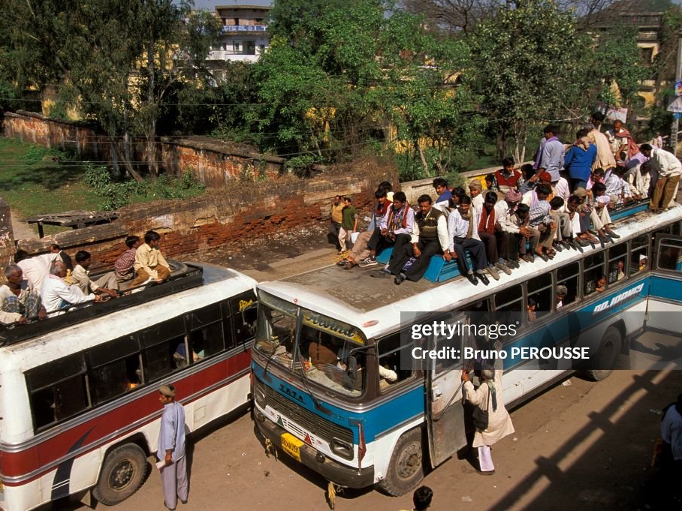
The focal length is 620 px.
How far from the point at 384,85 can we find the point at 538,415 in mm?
13194

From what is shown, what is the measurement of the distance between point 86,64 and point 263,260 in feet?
45.4

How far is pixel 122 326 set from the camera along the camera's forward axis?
22.4ft

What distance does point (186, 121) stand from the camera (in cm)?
2906

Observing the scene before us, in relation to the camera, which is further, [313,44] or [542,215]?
[313,44]

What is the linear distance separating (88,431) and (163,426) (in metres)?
0.81

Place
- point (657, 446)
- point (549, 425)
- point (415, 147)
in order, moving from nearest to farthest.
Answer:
1. point (657, 446)
2. point (549, 425)
3. point (415, 147)

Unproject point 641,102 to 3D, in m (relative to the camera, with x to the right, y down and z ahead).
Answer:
(14.25, -7.26, 29.76)

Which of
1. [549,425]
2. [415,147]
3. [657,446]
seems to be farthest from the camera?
[415,147]

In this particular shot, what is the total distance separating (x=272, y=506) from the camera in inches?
270

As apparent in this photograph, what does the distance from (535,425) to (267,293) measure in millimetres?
4154

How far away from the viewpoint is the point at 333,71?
2077 centimetres

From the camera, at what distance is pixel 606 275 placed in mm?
9149

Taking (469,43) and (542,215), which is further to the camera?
(469,43)

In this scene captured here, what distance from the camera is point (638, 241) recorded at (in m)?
9.69

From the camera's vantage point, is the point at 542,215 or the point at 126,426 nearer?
the point at 126,426

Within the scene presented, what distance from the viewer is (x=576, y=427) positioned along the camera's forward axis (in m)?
8.40

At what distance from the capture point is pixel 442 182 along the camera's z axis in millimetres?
9229

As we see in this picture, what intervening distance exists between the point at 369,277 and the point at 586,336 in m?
3.64

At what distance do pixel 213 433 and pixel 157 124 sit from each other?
76.6 feet

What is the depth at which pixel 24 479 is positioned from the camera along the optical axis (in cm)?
596

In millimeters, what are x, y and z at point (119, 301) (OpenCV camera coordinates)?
(-2524, 521, 6989)

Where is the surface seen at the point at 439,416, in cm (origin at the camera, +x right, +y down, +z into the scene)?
(112, 183, 705)
